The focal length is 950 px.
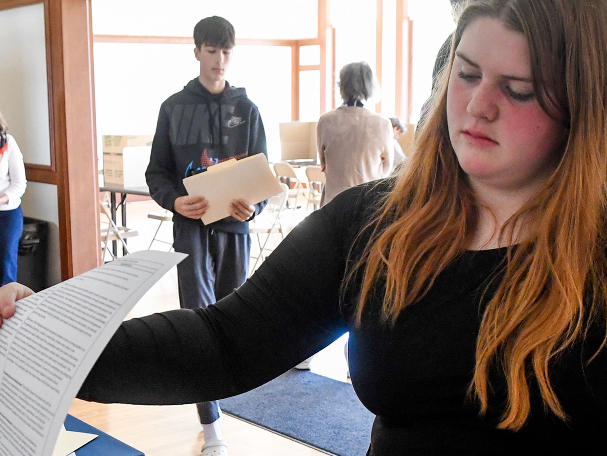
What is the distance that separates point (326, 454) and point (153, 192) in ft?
4.37

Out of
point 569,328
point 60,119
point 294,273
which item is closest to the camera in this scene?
point 569,328

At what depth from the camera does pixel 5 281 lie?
5560mm

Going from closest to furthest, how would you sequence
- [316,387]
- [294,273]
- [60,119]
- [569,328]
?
[569,328] → [294,273] → [316,387] → [60,119]

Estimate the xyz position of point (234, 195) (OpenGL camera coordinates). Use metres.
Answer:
(-0.27, 0.12, -3.69)

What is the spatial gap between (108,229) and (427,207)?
7.85 m

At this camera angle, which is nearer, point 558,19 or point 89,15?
point 558,19

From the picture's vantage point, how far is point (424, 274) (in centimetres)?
107

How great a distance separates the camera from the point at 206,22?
389cm

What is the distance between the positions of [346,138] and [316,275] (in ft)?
12.4

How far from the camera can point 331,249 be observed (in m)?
1.18

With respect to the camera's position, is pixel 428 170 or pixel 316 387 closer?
pixel 428 170

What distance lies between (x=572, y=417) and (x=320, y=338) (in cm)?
34

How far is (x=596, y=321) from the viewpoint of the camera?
992mm

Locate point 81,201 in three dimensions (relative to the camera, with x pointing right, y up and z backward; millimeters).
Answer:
(-1466, 174, -6192)

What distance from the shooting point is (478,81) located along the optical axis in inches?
42.1

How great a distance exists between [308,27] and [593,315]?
41.3ft

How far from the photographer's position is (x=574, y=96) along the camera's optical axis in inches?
40.5

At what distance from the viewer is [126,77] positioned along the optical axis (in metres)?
12.1

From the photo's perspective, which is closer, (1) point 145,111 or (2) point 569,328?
(2) point 569,328

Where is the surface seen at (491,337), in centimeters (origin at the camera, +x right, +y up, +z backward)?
(19, -11, -100)

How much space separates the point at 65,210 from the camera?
20.3 ft

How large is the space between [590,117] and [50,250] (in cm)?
570
